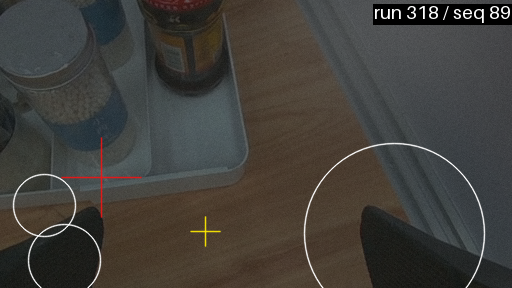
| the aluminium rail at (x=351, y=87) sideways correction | Right: 124 mm. |
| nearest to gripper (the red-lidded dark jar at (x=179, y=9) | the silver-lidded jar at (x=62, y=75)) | The silver-lidded jar. |
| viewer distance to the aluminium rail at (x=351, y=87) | 455 mm. |
